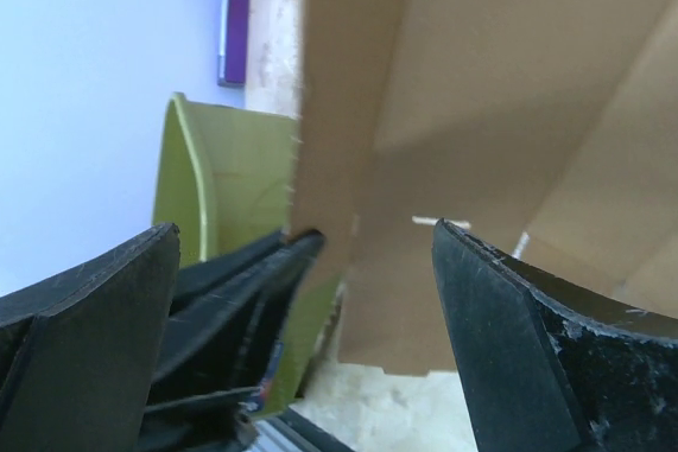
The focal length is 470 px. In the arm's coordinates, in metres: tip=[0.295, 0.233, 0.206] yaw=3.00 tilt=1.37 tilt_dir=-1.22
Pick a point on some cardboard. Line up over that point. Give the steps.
Cardboard: at (492, 25)
Where the gripper would land: (638, 238)
Gap right in the picture ≈ 0.014 m, after correcting for the viewing angle (in raw pixels, the point is left of the landing spot)
Gap up in the picture ≈ 0.079 m
Picture right, in the arm's axes = (cos(yaw), sin(yaw)) = (cos(3.00), sin(3.00)) = (-0.990, 0.141)
Picture up, in the arm's axes = (-sin(yaw), cos(yaw)) = (-0.141, -0.990)
Move = gap right · picture right + gap up · picture up = 0.014 · (-0.990, 0.141) + 0.079 · (-0.141, -0.990) = (-0.025, -0.076) m
New position = tip + move = (0.295, 0.233) + (-0.025, -0.076) = (0.270, 0.157) m
Distance to move = √((-0.025)² + (-0.076)²) = 0.080 m
Already lined up (within 0.02 m)? 0.080 ≥ 0.02, so no
